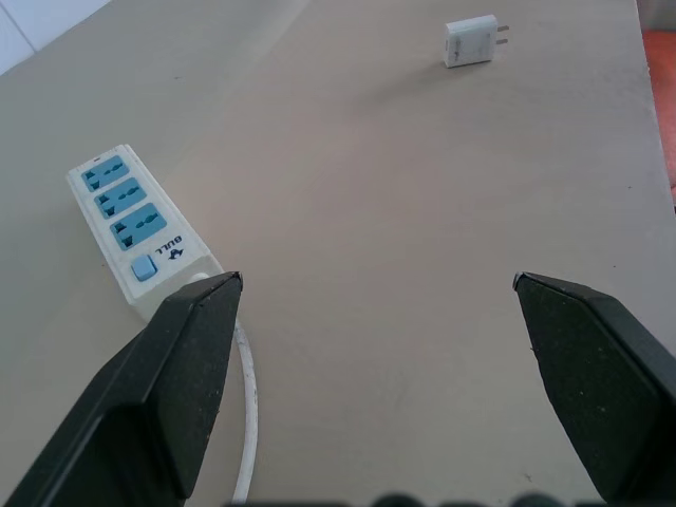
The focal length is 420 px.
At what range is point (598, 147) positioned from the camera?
0.306m

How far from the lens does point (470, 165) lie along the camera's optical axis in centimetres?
31.1

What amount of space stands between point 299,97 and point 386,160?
0.129 meters

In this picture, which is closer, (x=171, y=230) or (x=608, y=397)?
(x=608, y=397)

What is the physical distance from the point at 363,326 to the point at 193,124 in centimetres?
27.2

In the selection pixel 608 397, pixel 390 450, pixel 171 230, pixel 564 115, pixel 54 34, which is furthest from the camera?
pixel 54 34

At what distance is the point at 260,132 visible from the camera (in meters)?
0.371

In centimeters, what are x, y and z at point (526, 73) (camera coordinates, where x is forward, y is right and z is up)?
(37.7, 17.1, 16.6)

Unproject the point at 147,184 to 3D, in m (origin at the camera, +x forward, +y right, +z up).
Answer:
(0.287, -0.132, 0.049)

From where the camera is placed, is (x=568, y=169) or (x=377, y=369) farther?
(x=568, y=169)

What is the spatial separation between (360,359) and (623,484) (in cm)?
16.7

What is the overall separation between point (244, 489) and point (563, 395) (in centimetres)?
16.2

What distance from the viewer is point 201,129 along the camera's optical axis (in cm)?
38.7

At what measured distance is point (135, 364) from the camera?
62 millimetres

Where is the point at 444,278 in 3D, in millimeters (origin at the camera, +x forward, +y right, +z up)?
(253, 64, -14)

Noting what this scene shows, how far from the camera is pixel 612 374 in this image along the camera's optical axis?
6.7 cm

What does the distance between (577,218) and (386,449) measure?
0.190 metres

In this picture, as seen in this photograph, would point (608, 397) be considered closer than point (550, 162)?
Yes

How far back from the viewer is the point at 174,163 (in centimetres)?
36.0

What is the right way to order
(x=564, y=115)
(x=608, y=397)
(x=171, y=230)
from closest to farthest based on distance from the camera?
1. (x=608, y=397)
2. (x=171, y=230)
3. (x=564, y=115)

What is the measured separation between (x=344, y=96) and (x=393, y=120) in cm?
6.3

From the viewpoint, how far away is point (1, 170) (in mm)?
390

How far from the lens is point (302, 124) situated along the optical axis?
37.1cm
